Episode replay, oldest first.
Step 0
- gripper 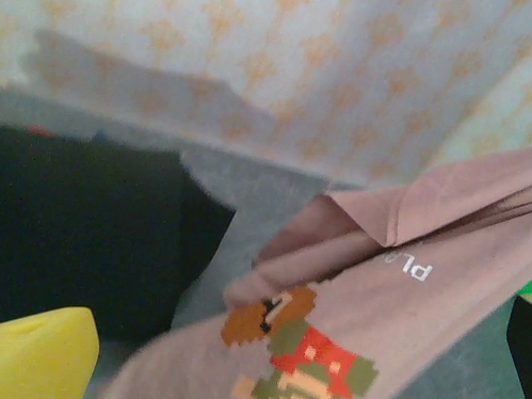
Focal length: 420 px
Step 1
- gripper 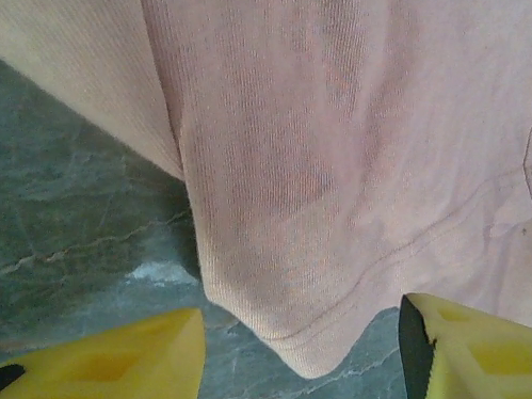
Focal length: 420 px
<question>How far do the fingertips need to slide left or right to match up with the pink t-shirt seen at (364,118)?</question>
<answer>Right 2.0 cm.</answer>
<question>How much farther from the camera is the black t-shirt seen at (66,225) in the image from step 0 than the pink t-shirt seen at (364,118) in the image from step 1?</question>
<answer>29.0 cm.</answer>
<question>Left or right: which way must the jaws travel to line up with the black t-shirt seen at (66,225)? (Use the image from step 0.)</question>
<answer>Left.</answer>
